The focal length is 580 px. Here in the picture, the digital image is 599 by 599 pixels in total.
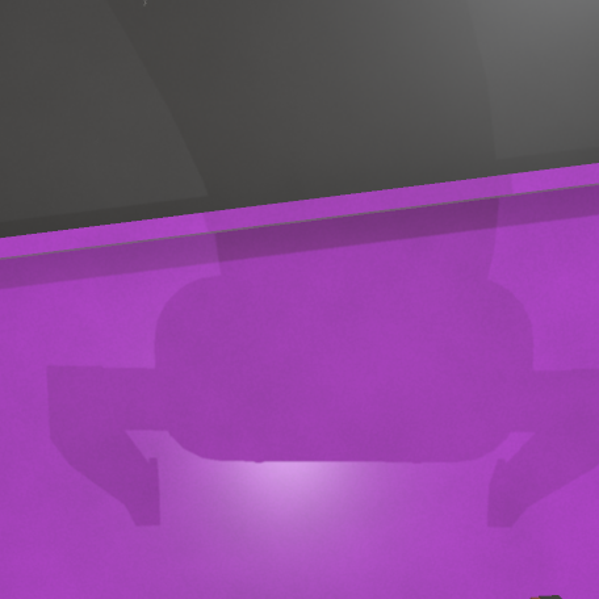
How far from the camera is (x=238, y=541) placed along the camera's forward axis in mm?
145

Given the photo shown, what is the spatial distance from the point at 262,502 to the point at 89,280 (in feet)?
0.227

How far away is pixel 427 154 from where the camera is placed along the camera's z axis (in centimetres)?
14.1

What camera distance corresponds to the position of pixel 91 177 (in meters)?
0.140

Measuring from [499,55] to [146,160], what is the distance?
87mm

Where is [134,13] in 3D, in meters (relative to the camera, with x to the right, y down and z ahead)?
(-0.038, -0.066, 0.138)

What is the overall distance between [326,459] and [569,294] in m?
0.071

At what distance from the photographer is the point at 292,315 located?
0.141m

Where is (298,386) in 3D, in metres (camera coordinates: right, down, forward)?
(0.000, 0.021, 0.142)

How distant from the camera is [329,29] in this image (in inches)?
5.45

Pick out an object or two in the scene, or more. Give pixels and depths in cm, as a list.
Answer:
- tray [300,438]: 14.3 cm

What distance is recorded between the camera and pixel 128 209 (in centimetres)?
14.1

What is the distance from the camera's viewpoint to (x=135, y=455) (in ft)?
0.469

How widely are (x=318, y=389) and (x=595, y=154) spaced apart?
0.087m

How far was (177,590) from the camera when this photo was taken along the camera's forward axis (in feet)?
0.478
